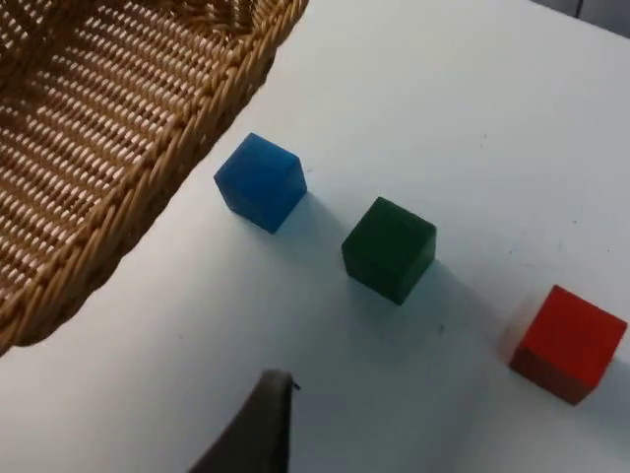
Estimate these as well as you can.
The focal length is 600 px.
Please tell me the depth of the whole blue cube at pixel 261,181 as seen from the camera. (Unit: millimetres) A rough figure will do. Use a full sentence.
The camera sees the whole blue cube at pixel 261,181 at a depth of 443 millimetres.
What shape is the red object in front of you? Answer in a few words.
A cube
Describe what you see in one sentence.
I see a blue, a green and a red block on a white surface next to a brown basket, with a dark blurry object at the bottom edge.
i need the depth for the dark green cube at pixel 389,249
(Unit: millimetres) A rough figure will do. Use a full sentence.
From where the picture was taken, the dark green cube at pixel 389,249 is about 403 millimetres away.
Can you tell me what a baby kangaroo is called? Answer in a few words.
A joey
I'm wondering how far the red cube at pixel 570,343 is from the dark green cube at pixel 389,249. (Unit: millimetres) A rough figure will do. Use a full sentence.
Going straight from the dark green cube at pixel 389,249 to the red cube at pixel 570,343 covers 124 millimetres.
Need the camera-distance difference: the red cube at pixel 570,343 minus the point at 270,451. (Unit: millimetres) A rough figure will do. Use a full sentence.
Measured from the camera, the red cube at pixel 570,343 sits behind the point at 270,451 by 277 millimetres.
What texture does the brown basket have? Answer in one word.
Woven
